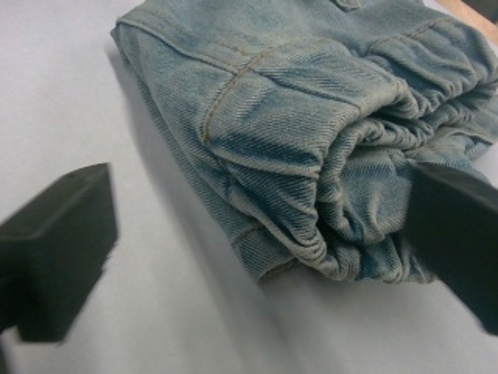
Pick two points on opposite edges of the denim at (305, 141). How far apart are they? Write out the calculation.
Actual size ~ 16.8 cm
Endpoints: (167, 141), (495, 141)
Apparent size = 495 - 167 = 328 px
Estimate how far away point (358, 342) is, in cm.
12.8
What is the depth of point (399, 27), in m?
0.18
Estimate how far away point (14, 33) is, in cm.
19.3
